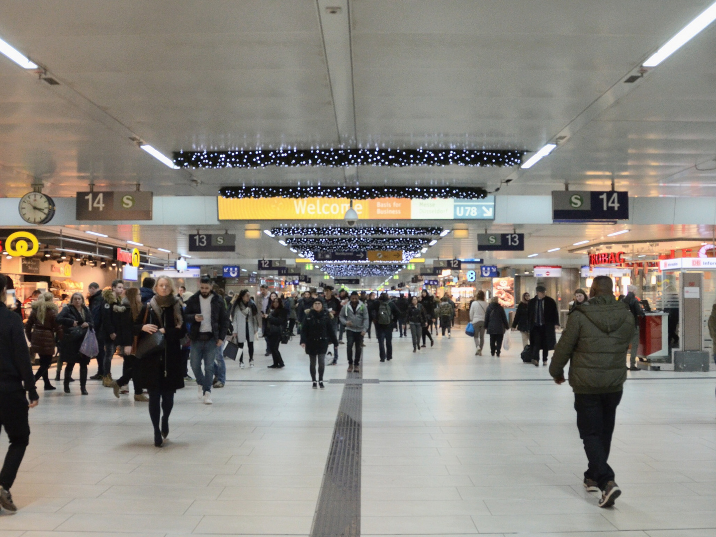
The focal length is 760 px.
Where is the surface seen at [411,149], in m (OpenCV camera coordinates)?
(0.74, -1.63, 10.46)

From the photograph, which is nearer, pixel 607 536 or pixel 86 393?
pixel 607 536

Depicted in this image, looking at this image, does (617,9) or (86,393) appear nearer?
(617,9)

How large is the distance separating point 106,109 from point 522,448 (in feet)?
18.7

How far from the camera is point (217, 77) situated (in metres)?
7.24

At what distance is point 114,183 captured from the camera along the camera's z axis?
1350 cm

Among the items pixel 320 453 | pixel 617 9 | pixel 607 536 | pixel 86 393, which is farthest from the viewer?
pixel 86 393

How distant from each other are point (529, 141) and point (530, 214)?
478 cm

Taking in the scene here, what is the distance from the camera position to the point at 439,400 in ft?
33.9

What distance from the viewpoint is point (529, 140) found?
9978 millimetres

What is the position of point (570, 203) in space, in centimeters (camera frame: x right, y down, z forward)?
(365, -113, 1311)

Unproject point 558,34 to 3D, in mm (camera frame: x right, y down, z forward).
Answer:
(1613, -1882, 6122)

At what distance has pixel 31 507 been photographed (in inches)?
199

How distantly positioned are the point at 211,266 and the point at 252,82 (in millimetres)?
33377

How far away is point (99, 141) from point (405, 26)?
18.5 ft

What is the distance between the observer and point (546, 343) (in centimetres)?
1552

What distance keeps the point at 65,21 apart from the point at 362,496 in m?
4.21

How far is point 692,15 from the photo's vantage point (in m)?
5.68

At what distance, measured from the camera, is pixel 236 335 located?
44.5ft

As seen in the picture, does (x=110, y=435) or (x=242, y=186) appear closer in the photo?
(x=110, y=435)

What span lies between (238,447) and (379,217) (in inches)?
291

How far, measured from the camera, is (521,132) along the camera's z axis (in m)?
9.51

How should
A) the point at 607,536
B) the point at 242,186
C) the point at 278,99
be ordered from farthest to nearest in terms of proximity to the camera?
the point at 242,186 > the point at 278,99 > the point at 607,536
